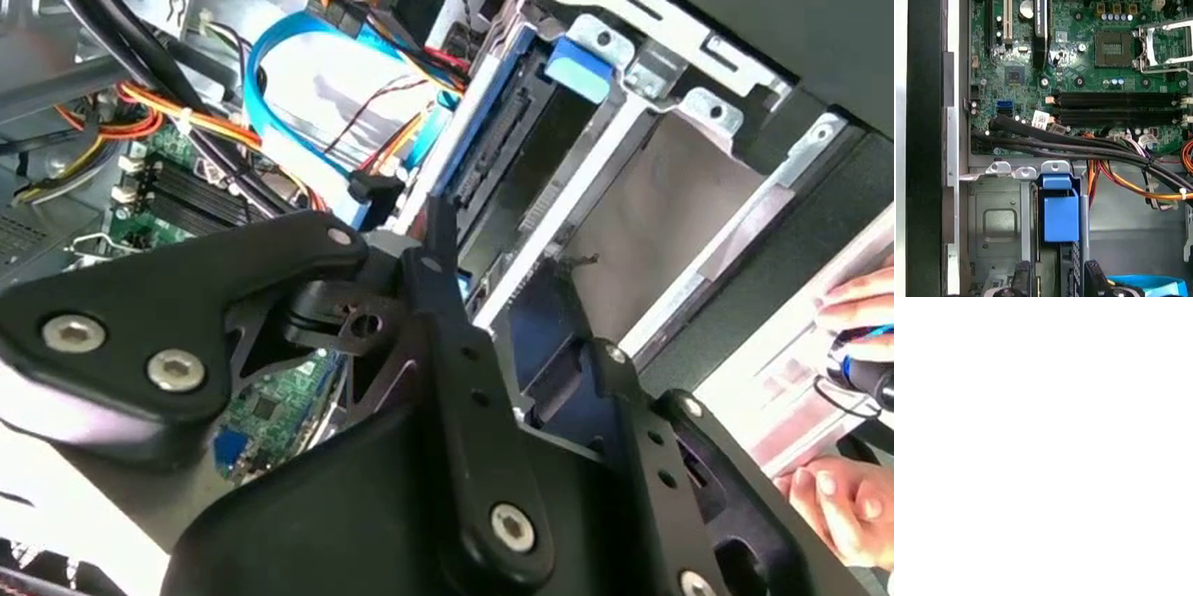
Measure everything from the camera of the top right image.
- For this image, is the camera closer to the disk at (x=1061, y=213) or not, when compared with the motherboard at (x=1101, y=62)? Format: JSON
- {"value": true}
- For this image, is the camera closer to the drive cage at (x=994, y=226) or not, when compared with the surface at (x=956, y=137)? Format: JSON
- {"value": false}
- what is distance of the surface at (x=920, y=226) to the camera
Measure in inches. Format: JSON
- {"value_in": 6.0}
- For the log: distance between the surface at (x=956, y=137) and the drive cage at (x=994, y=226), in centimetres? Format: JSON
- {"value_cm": 18.1}
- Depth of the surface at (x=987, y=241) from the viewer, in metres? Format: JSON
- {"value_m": 0.318}
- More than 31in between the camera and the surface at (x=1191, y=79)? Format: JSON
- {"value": false}
